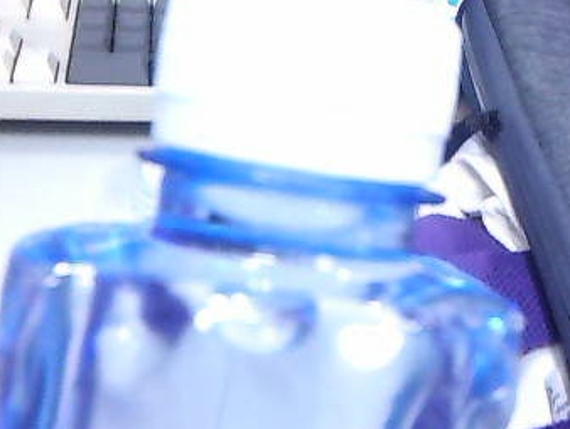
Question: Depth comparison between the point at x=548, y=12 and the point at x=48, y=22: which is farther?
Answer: The point at x=48, y=22.

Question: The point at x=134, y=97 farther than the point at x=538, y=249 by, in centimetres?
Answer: Approximately 14.3 cm.

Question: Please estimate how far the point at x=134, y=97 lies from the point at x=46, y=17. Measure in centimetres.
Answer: Approximately 8.1 cm.

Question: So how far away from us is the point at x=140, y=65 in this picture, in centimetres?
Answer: Approximately 38.2 cm.

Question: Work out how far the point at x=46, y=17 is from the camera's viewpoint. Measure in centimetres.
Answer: Approximately 40.9 cm.

